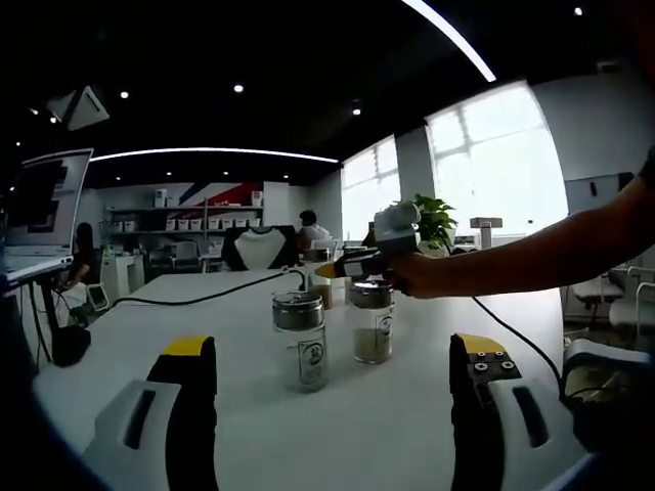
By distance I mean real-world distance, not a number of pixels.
the spot at (288, 210) ↔ the spot at (334, 349) distance ... 5.33 m.
depth reading for the spot at (322, 385) ... 0.17 m.
the spot at (288, 210) camera distance ... 5.35 m.
the spot at (282, 228) camera range ... 1.28 m.
camera range to the spot at (183, 305) ... 0.39 m.
the spot at (236, 185) / the spot at (380, 414) distance ... 5.58 m.
the spot at (236, 185) camera distance ... 4.86 m.
the spot at (322, 385) to the spot at (282, 228) straight line ... 1.18 m.
